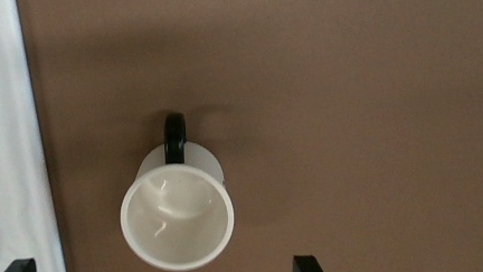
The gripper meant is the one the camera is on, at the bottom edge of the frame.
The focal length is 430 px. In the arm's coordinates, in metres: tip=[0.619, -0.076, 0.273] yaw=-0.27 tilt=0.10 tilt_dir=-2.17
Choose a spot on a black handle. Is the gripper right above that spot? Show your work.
Black handle: at (174, 127)
Going straight down, the gripper lands at: (189, 109)
Gap right in the image ≈ -0.013 m
Gap up in the image ≈ -0.011 m
Image right, in the arm's axes = (cos(yaw), sin(yaw)) = (cos(-0.27), sin(-0.27)) = (0.964, -0.267)
Image up, in the arm's axes = (-sin(yaw), cos(yaw)) = (0.267, 0.964)
Move = gap right * image right + gap up * image up = -0.013 * (0.964, -0.267) + (-0.011) * (0.267, 0.964) = (-0.015, -0.007) m
Target = tip + move = (0.619, -0.076) + (-0.015, -0.007) = (0.604, -0.083) m
Length of the move = sqrt((-0.015)^2 + (-0.007)^2) = 0.017 m
Lined up (within 0.02 m)? 0.017 < 0.02, so yes
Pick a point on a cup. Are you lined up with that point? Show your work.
Cup: at (177, 208)
Going straight down, the gripper lands at: (189, 109)
Gap right in the image ≈ -0.013 m
Gap up in the image ≈ -0.105 m
Image right, in the arm's axes = (cos(yaw), sin(yaw)) = (cos(-0.27), sin(-0.27)) = (0.964, -0.267)
Image up, in the arm's axes = (-sin(yaw), cos(yaw)) = (0.267, 0.964)
Move = gap right * image right + gap up * image up = -0.013 * (0.964, -0.267) + (-0.105) * (0.267, 0.964) = (-0.041, -0.098) m
Target = tip + move = (0.619, -0.076) + (-0.041, -0.098) = (0.578, -0.174) m
Length of the move = sqrt((-0.041)^2 + (-0.098)^2) = 0.106 m
Lined up (within 0.02 m)? 0.106 >= 0.02, so no
